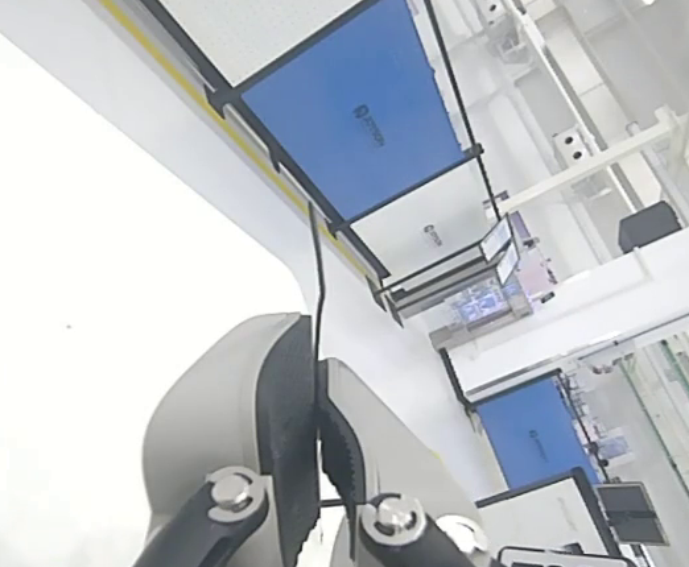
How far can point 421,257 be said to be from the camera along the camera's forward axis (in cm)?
406.2

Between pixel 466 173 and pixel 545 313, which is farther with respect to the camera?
pixel 545 313

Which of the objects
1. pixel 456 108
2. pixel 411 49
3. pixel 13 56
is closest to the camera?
pixel 13 56

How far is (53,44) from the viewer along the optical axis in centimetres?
167.4

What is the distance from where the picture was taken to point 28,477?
0.26 m

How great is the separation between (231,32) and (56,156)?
2314 mm

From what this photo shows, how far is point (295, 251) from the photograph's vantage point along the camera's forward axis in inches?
112.38

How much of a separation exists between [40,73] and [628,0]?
635.5 cm

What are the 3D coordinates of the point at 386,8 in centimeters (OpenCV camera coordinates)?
(16.5, -110.9, 260.5)

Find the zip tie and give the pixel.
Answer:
[317, 260]

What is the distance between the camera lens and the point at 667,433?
5.55m

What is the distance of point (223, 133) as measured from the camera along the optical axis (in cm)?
262.3

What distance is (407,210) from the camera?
364.4cm

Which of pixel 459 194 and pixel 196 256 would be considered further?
pixel 459 194

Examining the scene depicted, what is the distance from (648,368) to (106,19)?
5.54 meters

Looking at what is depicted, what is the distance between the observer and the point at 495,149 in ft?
18.93

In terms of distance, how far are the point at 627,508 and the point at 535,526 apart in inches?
82.01

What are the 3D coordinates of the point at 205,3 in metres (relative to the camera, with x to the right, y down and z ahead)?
(-0.537, -1.056, 2.394)
